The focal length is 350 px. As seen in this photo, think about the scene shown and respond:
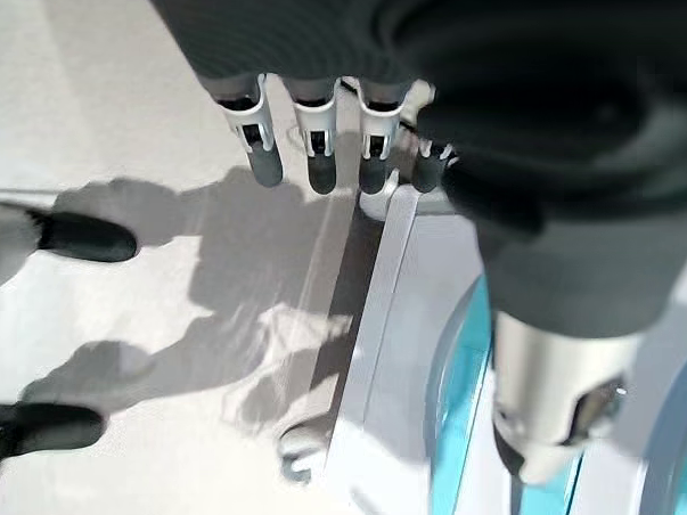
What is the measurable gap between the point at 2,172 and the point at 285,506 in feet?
2.77

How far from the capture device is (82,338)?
1.922 feet

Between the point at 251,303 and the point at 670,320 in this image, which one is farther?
the point at 251,303

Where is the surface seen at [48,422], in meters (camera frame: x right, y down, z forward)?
(-0.467, 0.261, 0.532)

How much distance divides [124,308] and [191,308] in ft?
0.36

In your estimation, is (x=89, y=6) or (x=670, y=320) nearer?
(x=670, y=320)

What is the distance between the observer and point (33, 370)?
0.55 metres

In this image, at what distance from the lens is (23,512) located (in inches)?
21.27

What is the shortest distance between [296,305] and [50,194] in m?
0.47

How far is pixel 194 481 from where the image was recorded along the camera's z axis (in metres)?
0.68

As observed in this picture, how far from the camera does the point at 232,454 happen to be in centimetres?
72.0

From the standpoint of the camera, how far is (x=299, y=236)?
77.7 cm

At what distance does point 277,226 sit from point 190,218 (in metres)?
0.17

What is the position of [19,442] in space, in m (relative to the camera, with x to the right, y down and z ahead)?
(-0.489, 0.280, 0.503)

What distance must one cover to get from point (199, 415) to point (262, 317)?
0.23m

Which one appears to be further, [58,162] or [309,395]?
[309,395]

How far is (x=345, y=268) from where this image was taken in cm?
83.5

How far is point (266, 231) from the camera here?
29.17 inches

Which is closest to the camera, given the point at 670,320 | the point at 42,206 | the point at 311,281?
the point at 670,320

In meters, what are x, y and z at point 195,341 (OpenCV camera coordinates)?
(-0.294, 0.167, 0.677)

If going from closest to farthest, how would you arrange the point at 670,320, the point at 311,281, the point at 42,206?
the point at 670,320
the point at 42,206
the point at 311,281

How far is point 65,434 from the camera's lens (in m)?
0.55

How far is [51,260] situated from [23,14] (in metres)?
0.37
